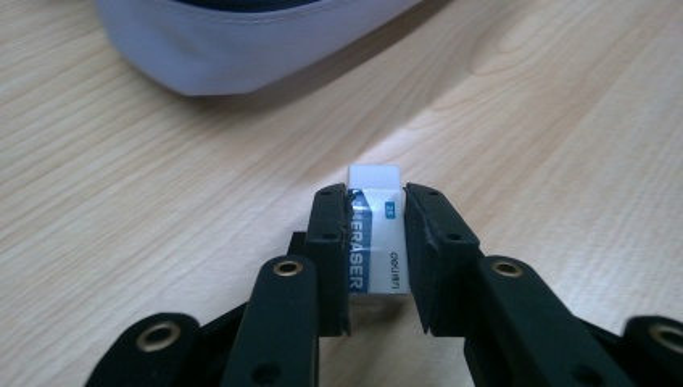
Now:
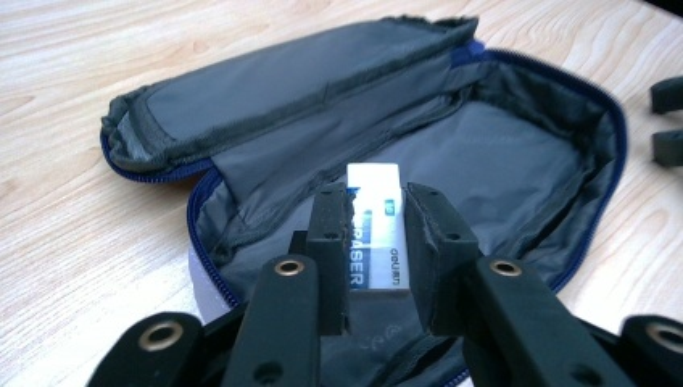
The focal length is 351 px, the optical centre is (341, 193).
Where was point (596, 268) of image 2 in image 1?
[525, 15]
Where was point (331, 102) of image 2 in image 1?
out of view
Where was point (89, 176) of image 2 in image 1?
out of view
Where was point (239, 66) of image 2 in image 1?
out of view
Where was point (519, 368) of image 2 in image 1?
on the gripper
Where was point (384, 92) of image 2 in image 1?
out of view
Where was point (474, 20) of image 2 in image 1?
out of view
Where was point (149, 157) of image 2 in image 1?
out of view
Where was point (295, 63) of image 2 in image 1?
out of view
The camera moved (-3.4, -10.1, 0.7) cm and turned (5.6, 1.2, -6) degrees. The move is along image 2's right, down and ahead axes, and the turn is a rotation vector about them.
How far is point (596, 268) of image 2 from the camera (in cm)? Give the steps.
In image 1: (525, 15)
Lens distortion: small
With the camera's turn undone = (525, 15) rotated by (-5.6, -1.2, 6) degrees = (524, 76)
Disparity in y = 76 - 268 = -192 px
Pixels from centre = 76 - 193 = -117 px
Depth = (focal length × move down - pixels from centre × move ahead) / disparity = (351 × (-10.1) - (-117) × 0.7) / (-192) = (-3545.1 - (-81.9)) / (-192) = -3463.2 / (-192) = 18.0 cm
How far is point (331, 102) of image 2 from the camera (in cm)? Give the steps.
In image 1: out of view, so can't triangulate
Depth ≈ 17.3 cm
